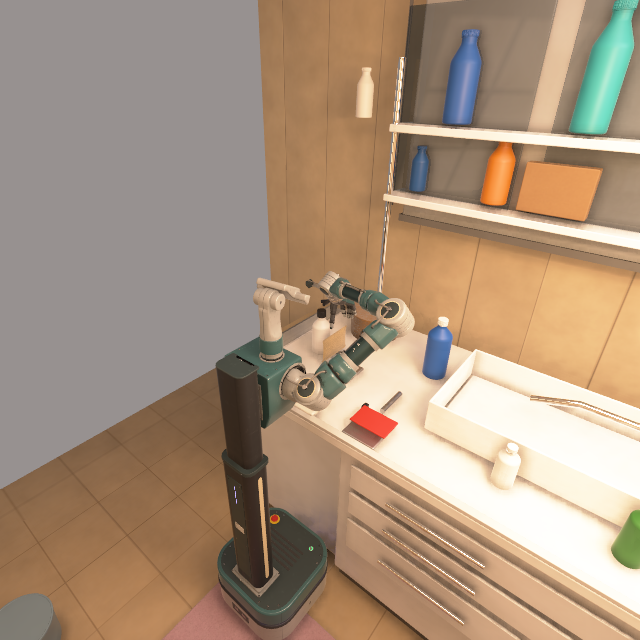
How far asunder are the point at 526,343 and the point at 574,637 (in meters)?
1.126

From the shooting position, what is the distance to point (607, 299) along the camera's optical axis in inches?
66.03

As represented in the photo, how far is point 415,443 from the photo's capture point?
4.921ft

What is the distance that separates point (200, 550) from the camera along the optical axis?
2.057 metres

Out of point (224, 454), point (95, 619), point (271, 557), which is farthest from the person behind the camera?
point (95, 619)

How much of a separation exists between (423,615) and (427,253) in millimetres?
1571

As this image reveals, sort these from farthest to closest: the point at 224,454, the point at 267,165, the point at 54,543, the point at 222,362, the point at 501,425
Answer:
the point at 267,165, the point at 54,543, the point at 501,425, the point at 224,454, the point at 222,362

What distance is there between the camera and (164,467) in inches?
98.24

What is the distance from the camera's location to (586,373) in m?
1.836

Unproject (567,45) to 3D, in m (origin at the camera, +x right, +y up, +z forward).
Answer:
(0.792, 0.879, 1.338)

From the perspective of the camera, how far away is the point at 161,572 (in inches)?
77.25

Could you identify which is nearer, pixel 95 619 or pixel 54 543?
pixel 95 619

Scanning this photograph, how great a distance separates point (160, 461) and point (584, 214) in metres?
2.491

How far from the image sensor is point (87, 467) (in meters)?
2.487

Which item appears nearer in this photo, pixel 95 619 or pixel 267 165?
pixel 95 619

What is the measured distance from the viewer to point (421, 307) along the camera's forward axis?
224.7cm

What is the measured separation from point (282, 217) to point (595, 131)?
173.1cm

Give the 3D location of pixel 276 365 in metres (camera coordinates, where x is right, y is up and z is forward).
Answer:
(-0.134, -0.140, 1.289)

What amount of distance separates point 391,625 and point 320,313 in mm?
1372

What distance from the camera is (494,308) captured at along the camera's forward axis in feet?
6.530

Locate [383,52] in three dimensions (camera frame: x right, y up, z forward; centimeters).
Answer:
(28.4, 119.6, 186.8)

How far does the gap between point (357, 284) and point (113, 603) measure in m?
1.950

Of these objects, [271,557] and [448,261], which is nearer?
[271,557]
